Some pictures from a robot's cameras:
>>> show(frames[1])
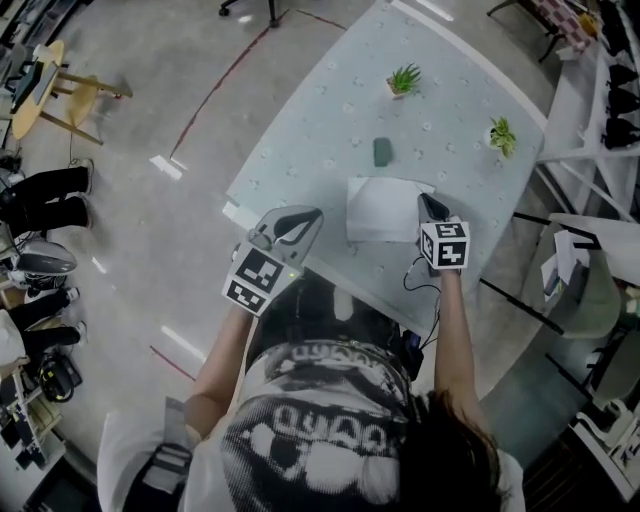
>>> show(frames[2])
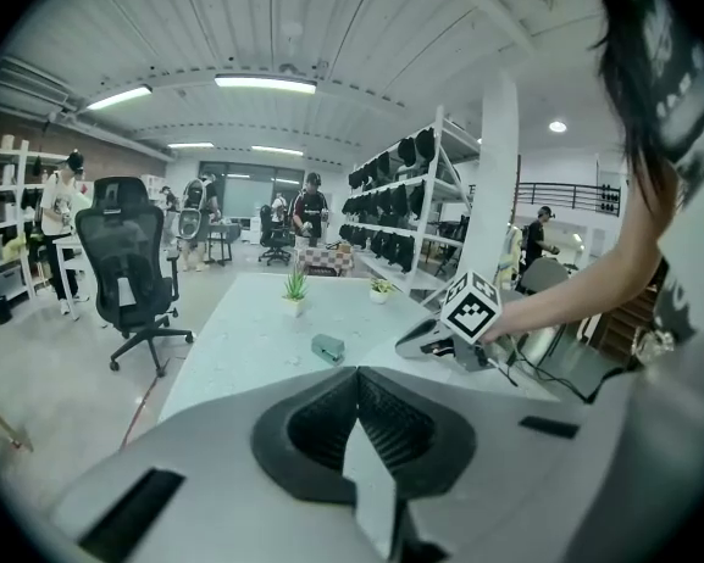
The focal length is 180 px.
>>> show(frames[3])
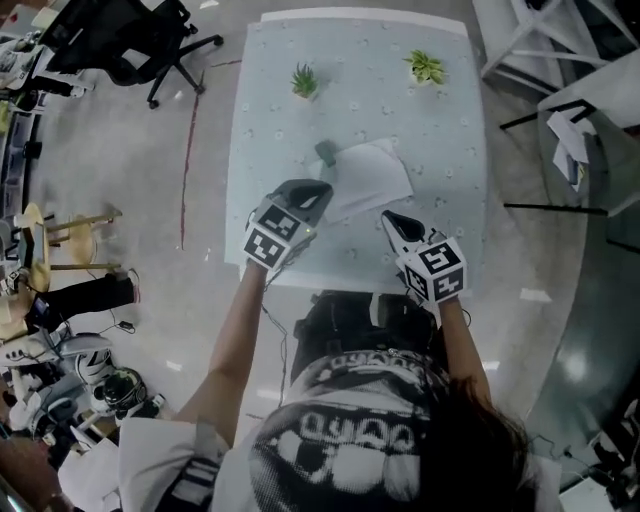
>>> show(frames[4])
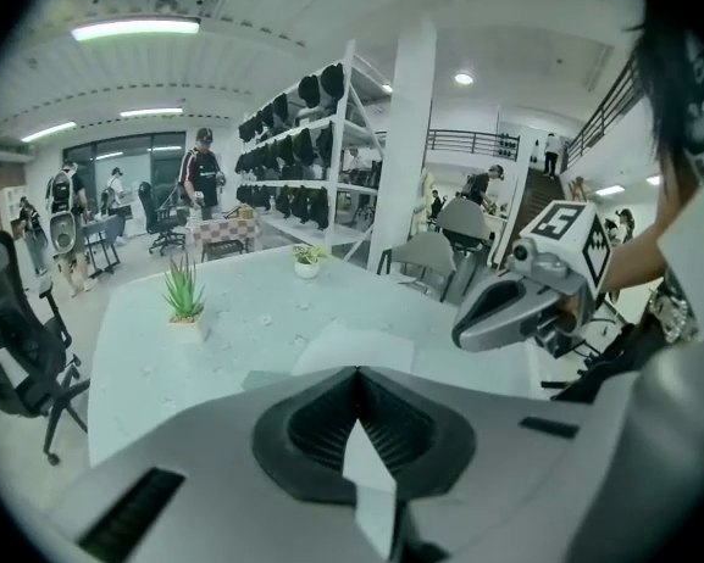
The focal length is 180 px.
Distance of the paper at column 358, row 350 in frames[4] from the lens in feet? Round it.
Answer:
About 1ft.
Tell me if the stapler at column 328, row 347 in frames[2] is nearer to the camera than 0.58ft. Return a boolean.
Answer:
False
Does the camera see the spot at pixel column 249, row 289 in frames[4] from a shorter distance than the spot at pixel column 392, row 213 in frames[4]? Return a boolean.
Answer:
True
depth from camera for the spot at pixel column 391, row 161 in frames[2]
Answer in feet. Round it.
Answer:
About 6ft.
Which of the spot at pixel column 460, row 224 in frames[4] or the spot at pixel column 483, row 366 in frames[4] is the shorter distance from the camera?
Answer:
The spot at pixel column 483, row 366 in frames[4].
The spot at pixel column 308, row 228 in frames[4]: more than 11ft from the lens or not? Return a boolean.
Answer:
False
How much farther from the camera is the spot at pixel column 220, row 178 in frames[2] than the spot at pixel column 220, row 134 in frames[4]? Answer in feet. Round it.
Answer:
4ft.
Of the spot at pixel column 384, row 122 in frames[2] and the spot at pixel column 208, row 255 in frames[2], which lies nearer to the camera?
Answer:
The spot at pixel column 384, row 122 in frames[2].
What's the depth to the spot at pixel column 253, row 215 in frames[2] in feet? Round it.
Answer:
About 15ft.
